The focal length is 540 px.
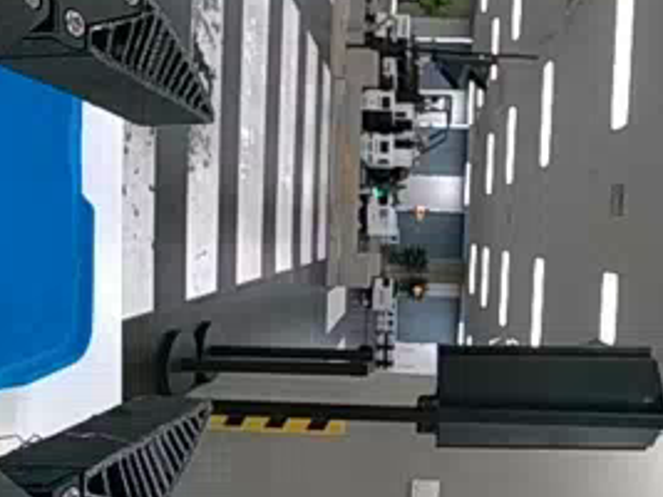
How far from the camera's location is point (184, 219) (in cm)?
264.0

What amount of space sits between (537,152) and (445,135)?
482.7 centimetres

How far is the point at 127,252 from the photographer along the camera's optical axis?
7.065ft

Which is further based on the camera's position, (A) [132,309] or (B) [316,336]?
(B) [316,336]

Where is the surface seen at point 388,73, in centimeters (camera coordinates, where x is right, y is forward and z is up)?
(102.3, 945.1, 307.7)

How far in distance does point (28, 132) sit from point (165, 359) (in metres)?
2.21

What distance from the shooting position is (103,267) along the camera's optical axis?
1.938 ft

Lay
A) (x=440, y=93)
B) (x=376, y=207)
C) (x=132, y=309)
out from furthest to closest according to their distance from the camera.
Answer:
(x=440, y=93)
(x=376, y=207)
(x=132, y=309)

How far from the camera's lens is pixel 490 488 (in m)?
2.33

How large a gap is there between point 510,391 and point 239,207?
7.371ft

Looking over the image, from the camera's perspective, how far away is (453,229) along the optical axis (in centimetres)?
1184.2

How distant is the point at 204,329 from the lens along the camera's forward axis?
293.0cm

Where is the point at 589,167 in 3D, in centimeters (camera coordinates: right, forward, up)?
(242.9, 480.8, 76.5)

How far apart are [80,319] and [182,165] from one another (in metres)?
2.27

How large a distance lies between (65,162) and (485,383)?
148.5 cm

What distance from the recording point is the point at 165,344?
249.6cm

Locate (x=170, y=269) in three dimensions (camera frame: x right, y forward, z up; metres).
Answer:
(-0.714, 2.524, -0.097)

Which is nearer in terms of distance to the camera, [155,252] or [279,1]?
[155,252]

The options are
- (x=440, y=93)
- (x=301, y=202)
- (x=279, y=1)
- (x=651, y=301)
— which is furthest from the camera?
(x=440, y=93)

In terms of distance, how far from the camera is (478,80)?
6722 millimetres

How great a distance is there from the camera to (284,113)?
4.39 metres

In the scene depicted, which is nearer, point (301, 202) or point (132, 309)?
point (132, 309)

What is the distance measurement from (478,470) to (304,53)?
4006 mm
